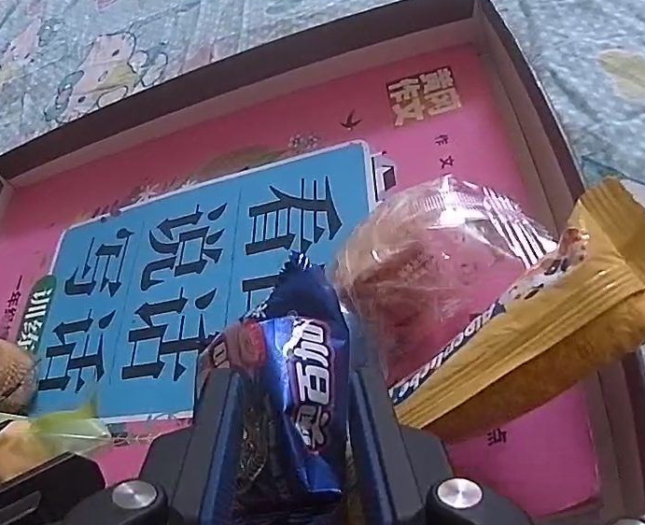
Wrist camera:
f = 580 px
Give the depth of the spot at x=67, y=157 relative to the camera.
approx. 31.1 cm

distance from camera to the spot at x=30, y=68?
approx. 44.0 cm

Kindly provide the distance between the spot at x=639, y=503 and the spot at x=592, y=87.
approx. 17.3 cm

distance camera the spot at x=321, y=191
approx. 23.3 cm

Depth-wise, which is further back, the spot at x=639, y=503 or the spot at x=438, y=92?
the spot at x=438, y=92

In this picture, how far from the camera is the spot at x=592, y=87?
approx. 21.7 cm

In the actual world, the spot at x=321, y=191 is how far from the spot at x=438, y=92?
approx. 6.9 cm

